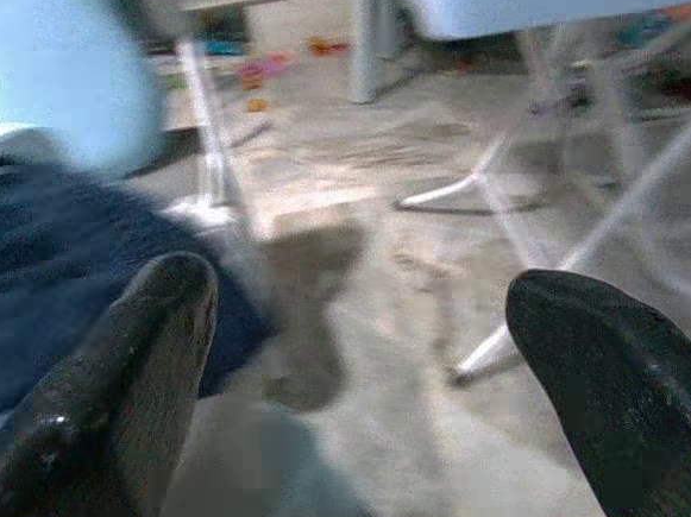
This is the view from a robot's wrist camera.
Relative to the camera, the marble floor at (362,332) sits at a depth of 102.4 centimetres.
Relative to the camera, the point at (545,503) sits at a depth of 76.8 centimetres.
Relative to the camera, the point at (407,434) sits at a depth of 86.2 centimetres.
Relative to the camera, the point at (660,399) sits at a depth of 6.1 centimetres.
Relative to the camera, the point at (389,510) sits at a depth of 78.2 centimetres.
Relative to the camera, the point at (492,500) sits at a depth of 77.7 centimetres.
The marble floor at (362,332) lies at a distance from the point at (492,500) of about 40.0 centimetres.
